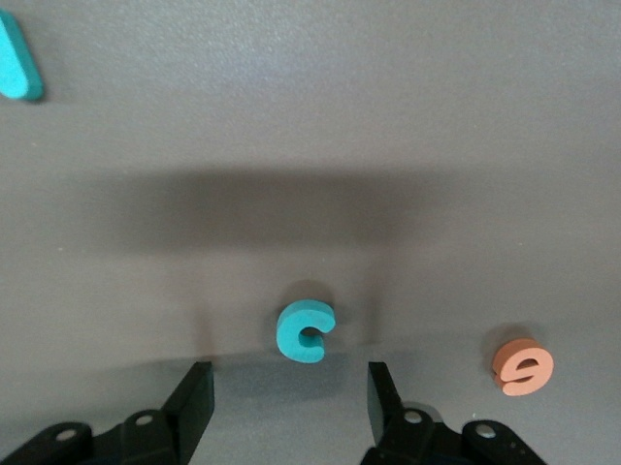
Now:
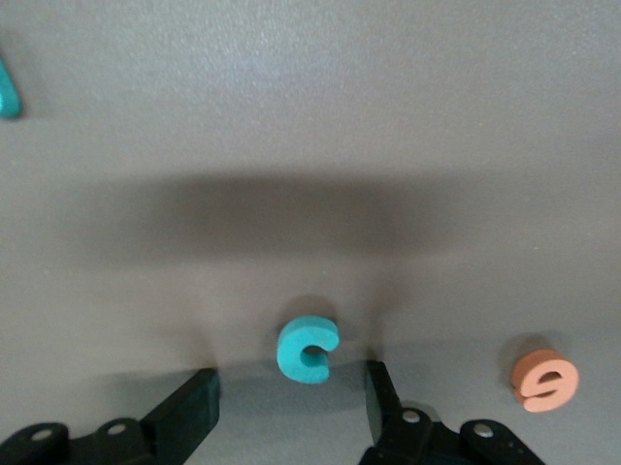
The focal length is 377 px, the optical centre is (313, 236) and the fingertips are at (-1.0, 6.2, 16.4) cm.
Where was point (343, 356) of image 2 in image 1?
[337, 338]
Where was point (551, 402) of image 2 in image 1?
[527, 387]
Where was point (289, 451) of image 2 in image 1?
[283, 427]
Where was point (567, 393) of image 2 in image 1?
[542, 379]
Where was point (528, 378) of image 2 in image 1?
[508, 364]
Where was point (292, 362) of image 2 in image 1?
[290, 342]
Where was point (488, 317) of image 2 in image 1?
[474, 306]
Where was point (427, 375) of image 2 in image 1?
[415, 359]
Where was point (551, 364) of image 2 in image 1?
[529, 352]
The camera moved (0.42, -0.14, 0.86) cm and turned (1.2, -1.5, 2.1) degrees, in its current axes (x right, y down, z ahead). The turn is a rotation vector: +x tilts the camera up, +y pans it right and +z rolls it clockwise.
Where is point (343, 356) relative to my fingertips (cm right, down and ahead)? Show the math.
Same point in image 1: (337, 338)
Lens distortion: small
Without the rotation = (337, 338) rotated by (-1.2, 1.5, -2.1) degrees = (351, 346)
Disparity in y = 346 - 356 = -10 px
Pixels from centre = 346 - 236 = 110 px
Depth = (focal length * move down - pixels from centre * move ahead) / disparity = (377 * (-0.14) - 110 * 0.86) / (-10) = (-52.78 - 94.6) / (-10) = -147.38 / (-10) = 14.7 cm
Right of the camera = (x - centre x) * depth / focal length = (343 - 313) * 14.7 / 377 = 1.2 cm
Down from the camera = (y - centre y) * depth / focal length = (356 - 236) * 14.7 / 377 = 4.7 cm
From the fingertips = (right, down, depth) - fingertips = (1.2, 4.7, 14.7) - (-1.0, 6.2, 16.4) = (2.2, -1.5, -1.7) cm
Would closing now pinch that exact spot? maybe
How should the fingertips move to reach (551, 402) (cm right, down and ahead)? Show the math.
Same point in image 1: (527, 387)
Lens distortion: small
Without the rotation = (527, 387) rotated by (-1.2, 1.5, -2.1) degrees = (548, 390)
Disparity in y = 390 - 402 = -12 px
Pixels from centre = 390 - 236 = 154 px
Depth = (focal length * move down - pixels from centre * move ahead) / disparity = (377 * (-0.14) - 154 * 0.86) / (-12) = (-52.78 - 132.44) / (-12) = -185.22 / (-12) = 15.4 cm
Right of the camera = (x - centre x) * depth / focal length = (551 - 313) * 15.4 / 377 = 9.7 cm
Down from the camera = (y - centre y) * depth / focal length = (402 - 236) * 15.4 / 377 = 6.8 cm
From the fingertips = (right, down, depth) - fingertips = (9.7, 6.8, 15.4) - (-1.0, 6.2, 16.4) = (10.7, 0.6, -1.0) cm
Would closing now pinch that exact spot? no
